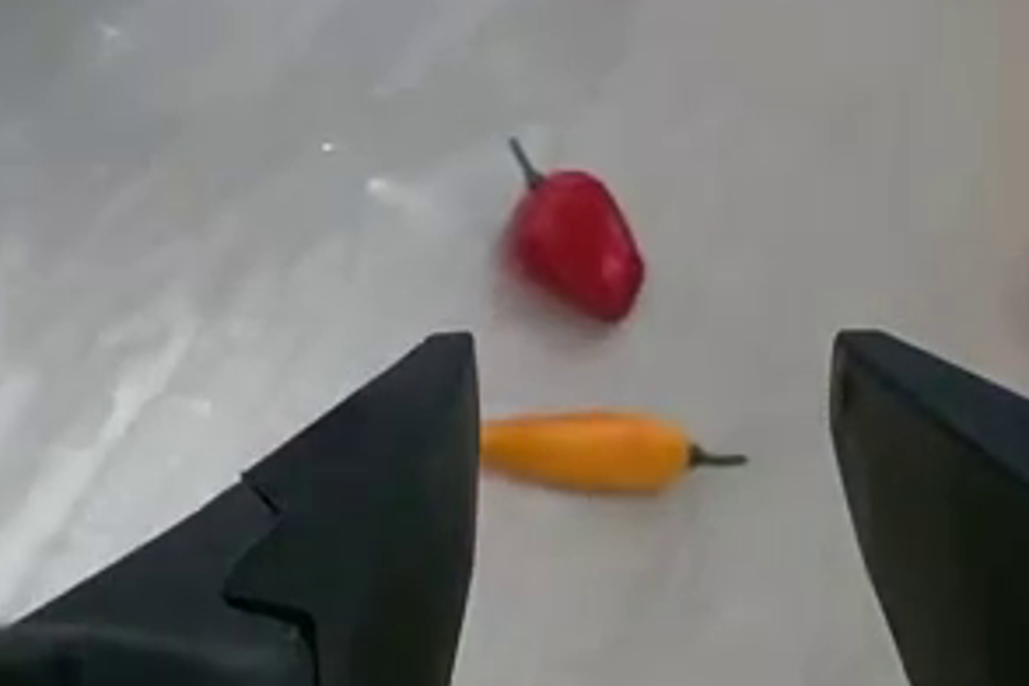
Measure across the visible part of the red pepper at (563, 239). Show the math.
Actual span ≈ 3.0 cm
Opposite edges: (540, 288), (593, 178)
Span in the image = √((593 − 540)² + (288 − 178)²) = 122 px
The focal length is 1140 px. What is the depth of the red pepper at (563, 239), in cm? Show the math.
Distance = focal length × actual span / span in the image = 1140 × 3.0 / 122 = 28.0 cm
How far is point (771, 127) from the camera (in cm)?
33.4
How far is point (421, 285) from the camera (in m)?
0.279
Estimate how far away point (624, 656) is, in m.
0.253
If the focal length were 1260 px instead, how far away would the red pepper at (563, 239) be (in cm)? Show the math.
Distance = focal length × actual span / span in the image = 1260 × 3.0 / 122 = 31.0 cm
